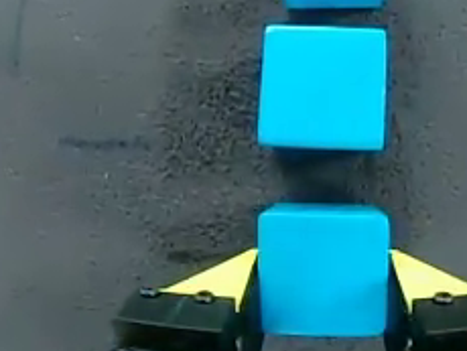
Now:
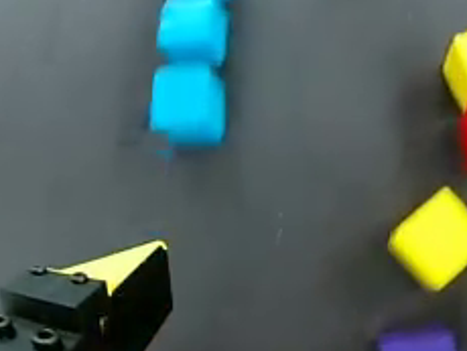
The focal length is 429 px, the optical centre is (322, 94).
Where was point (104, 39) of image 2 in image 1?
[119, 53]
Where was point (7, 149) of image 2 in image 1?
out of view
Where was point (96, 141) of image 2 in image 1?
[131, 262]
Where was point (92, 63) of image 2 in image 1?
[100, 103]
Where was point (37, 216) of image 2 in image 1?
out of view
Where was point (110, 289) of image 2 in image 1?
on the gripper
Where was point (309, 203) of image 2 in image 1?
out of view
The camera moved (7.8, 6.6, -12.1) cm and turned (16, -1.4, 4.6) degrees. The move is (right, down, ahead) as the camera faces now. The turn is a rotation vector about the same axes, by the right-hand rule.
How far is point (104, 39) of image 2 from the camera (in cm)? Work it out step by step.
Same point in image 1: (119, 53)
Lens distortion: too large to triangulate
Estimated depth: about 25.5 cm
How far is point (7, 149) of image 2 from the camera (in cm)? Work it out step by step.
Same point in image 1: out of view, so can't triangulate
Estimated depth: about 22.5 cm
